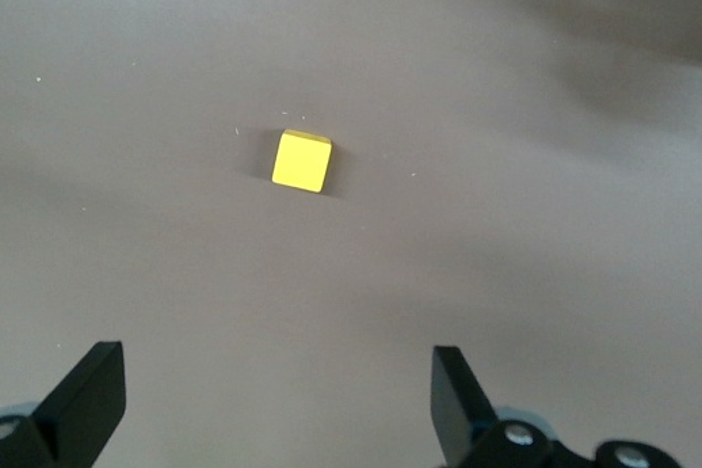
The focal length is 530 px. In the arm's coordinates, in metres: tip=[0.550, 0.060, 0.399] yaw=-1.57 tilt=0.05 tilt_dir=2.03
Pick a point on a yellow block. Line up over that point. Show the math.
Yellow block: at (304, 152)
Spot straight below the gripper: (319, 178)
Gap right in the picture ~ -0.015 m
Gap up in the picture ~ 0.026 m
Picture right, in the arm's axes = (cos(yaw), sin(yaw)) = (cos(-1.57), sin(-1.57)) = (0.001, -1.000)
Picture up, in the arm's axes = (-sin(yaw), cos(yaw)) = (1.000, 0.001)
Move = gap right * picture right + gap up * picture up = -0.015 * (0.001, -1.000) + 0.026 * (1.000, 0.001) = (0.026, 0.015) m
Target = tip + move = (0.550, 0.060) + (0.026, 0.015) = (0.576, 0.075) m
Distance to move = sqrt(0.026**2 + 0.015**2) = 0.030 m
Lined up before moving (within 0.02 m)? 0.030 >= 0.02, so no
